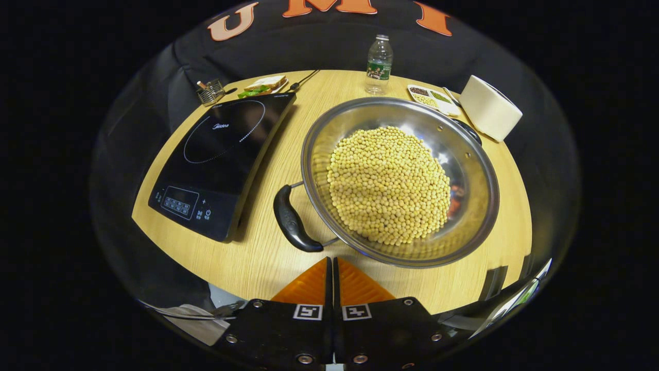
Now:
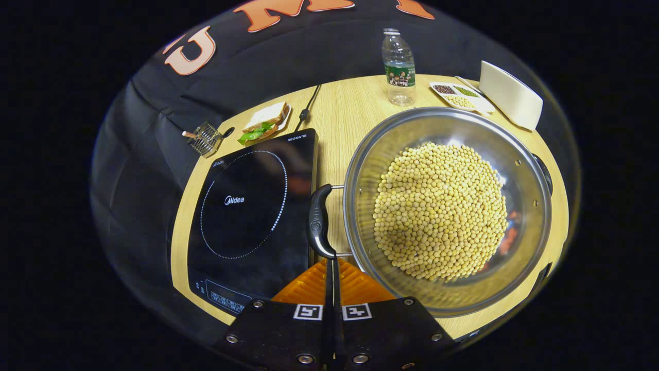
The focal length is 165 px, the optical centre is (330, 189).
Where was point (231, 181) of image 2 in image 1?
[222, 116]
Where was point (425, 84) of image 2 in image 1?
[404, 85]
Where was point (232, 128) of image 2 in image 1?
[236, 88]
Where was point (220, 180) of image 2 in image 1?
[214, 116]
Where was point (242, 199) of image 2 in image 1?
[227, 125]
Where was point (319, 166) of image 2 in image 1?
[289, 119]
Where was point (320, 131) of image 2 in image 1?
[300, 98]
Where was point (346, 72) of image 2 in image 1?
[345, 65]
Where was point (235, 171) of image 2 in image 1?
[228, 110]
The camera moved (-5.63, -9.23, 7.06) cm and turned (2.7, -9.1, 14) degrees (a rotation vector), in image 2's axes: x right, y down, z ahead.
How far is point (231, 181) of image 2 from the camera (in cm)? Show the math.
Same point in image 1: (222, 116)
Lens distortion: too large to triangulate
Depth ≈ 23.9 cm
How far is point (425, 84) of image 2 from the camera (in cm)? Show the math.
Same point in image 1: (404, 85)
Lens distortion: too large to triangulate
Depth ≈ 32.6 cm
